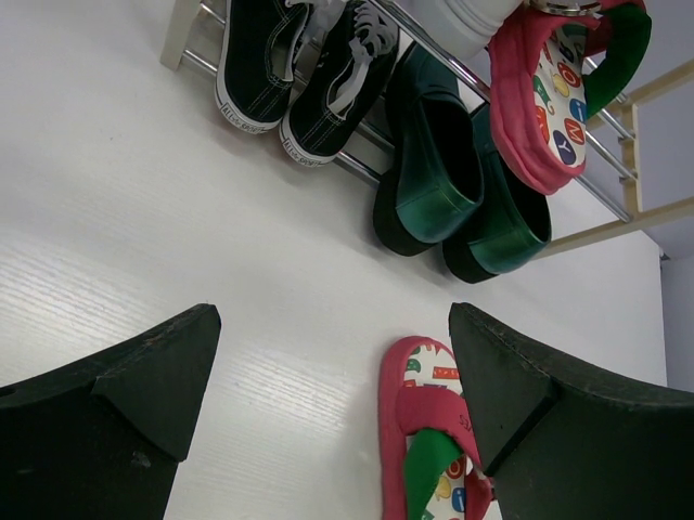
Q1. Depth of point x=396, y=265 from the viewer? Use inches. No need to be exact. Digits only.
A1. 19

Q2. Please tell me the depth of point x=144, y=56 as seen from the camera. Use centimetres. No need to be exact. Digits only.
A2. 39

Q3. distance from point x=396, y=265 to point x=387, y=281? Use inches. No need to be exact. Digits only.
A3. 1

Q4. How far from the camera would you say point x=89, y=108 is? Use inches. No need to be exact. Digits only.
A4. 14

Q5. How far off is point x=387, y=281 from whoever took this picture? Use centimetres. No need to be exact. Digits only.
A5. 48

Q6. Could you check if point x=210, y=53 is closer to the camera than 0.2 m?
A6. no

